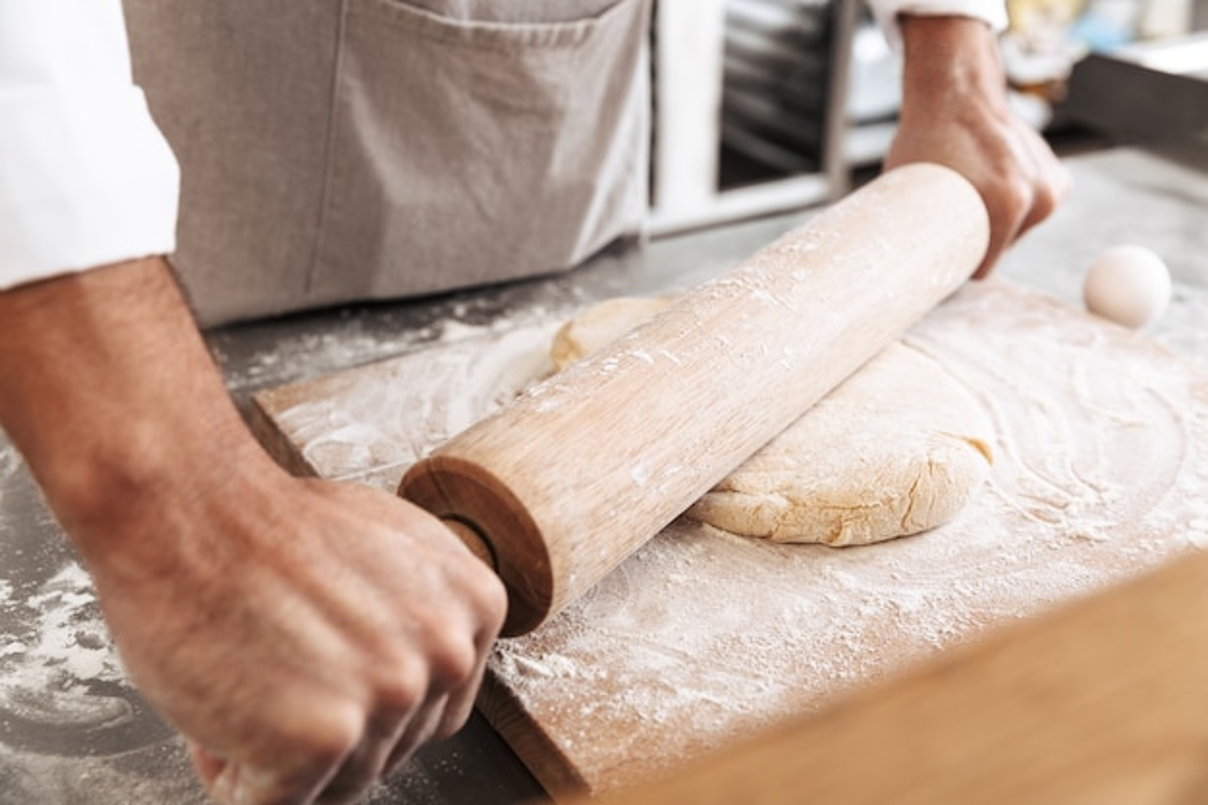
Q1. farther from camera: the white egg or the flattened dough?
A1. The white egg

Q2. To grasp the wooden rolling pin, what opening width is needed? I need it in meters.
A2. 0.069 m

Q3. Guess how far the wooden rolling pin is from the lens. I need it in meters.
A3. 0.721 m

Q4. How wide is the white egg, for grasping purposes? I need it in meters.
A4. 0.045 m

